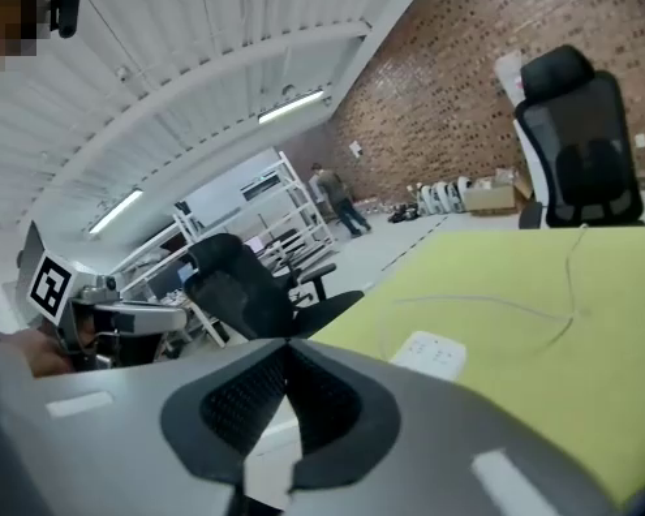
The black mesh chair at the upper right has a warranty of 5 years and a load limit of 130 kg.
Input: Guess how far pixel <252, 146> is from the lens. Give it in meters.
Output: 3.19
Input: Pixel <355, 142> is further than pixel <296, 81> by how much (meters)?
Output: 1.13
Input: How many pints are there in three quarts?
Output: 6 pints
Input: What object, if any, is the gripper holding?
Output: nothing
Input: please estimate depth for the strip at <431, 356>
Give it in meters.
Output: 0.26
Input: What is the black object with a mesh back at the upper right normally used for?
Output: sitting on
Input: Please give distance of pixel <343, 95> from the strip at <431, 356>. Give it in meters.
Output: 4.12
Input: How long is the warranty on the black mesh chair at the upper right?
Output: 5 years
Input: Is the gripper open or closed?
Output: The gripper is closed.
